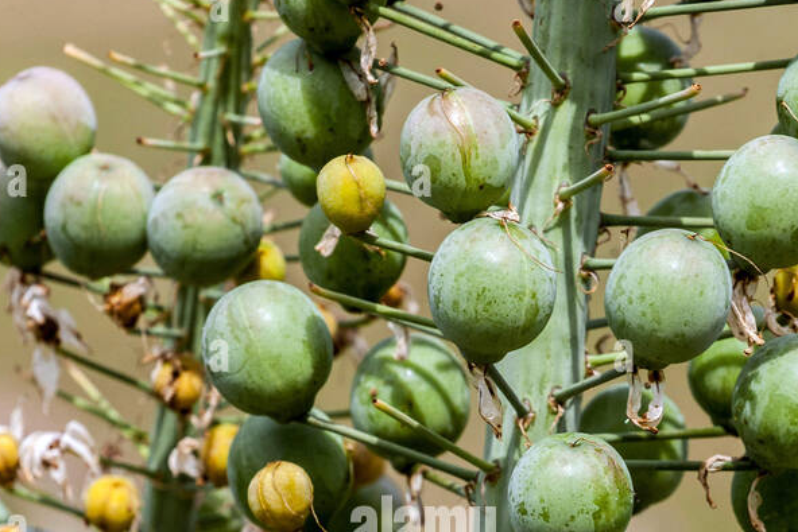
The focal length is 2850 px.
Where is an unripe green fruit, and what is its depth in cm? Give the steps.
Location: (492, 287)
Edge pixels: (479, 364), (503, 217)
Span in the image = √((503 − 479)² + (364 − 217)²) = 149 px
True span ≈ 1.6 cm
Depth = focal length × true span / span in the image = 2850 × 1.6 / 149 = 30.6 cm
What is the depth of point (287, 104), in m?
0.34
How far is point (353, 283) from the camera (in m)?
0.35
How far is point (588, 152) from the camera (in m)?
0.35
